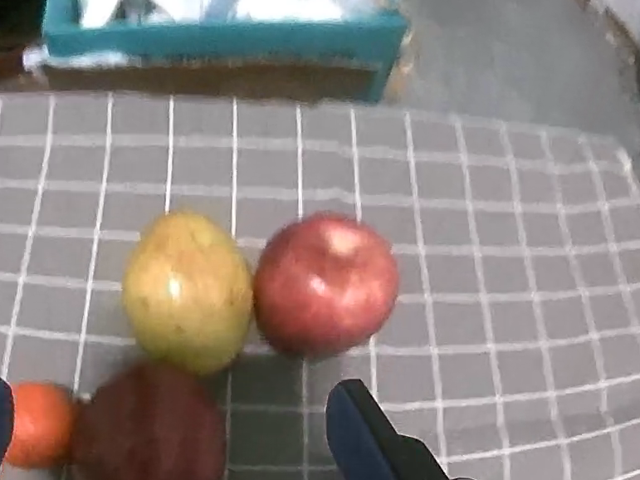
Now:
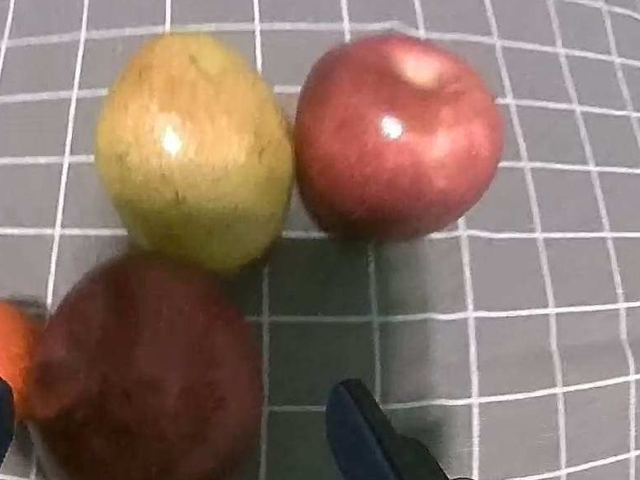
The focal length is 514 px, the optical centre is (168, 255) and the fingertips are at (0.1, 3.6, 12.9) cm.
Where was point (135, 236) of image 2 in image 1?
[148, 348]
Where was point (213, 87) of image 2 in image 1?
[205, 256]
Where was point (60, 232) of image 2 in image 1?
[84, 339]
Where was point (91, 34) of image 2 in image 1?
[110, 186]
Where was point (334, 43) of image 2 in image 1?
[288, 218]
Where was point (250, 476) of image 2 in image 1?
out of view
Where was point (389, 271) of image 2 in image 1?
[316, 377]
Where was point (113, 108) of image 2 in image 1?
[139, 267]
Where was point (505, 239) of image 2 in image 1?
[405, 355]
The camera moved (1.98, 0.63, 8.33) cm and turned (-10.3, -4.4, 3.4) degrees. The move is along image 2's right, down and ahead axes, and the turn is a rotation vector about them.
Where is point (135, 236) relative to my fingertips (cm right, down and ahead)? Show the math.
Same point in image 1: (148, 348)
Lens distortion: small
Corrected for the turn = (148, 348) rotated by (10.3, 4.4, -3.4) degrees = (190, 254)
Parallax in x = 190 − 135 = 55 px
Pixels from centre = 190 − 168 = 22 px
Depth = (focal length × move right − pixels from centre × move ahead) / parallax = (514 × 1.98 − 22 × 8.33) / 55 = (1017.72 − 183.26) / 55 = 834.46 / 55 = 15.2 cm
Right of the camera = (x − centre x) × depth / focal length = (135 − 168) × 15.2 / 514 = -1.0 cm
Down from the camera = (y − centre y) × depth / focal length = (236 − 255) × 15.2 / 514 = -0.6 cm
Offset = (right, down, depth) − fingertips = (-1.0, -0.6, 15.2) − (0.1, 3.6, 12.9) = (-1.1, -4.2, 2.3) cm
Between the fingers? no
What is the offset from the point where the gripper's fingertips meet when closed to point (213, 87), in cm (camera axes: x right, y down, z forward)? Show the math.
Same point in image 1: (205, 256)
Lens distortion: too large to triangulate
Depth by eye ≈ 14.0 cm
Right of the camera ≈ 1.3 cm
Down from the camera ≈ -4.8 cm
Offset = (right, down, depth) − fingertips = (1.3, -4.8, 14.0) − (0.1, 3.6, 12.9) = (1.2, -8.4, 1.1) cm
Between the fingers? no
